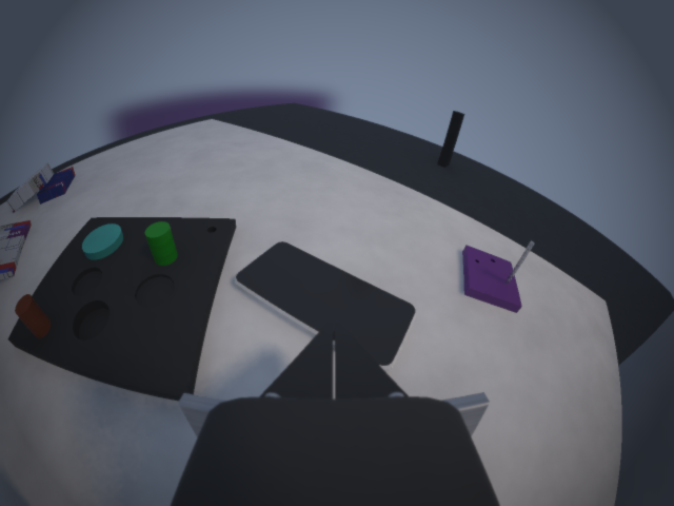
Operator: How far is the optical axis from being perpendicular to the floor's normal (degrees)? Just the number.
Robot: 39
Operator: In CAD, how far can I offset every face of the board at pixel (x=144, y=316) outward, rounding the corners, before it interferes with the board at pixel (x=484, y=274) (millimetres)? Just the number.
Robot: 231
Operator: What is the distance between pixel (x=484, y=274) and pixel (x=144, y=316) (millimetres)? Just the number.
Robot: 318
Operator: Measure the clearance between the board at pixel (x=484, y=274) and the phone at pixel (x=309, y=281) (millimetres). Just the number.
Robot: 67
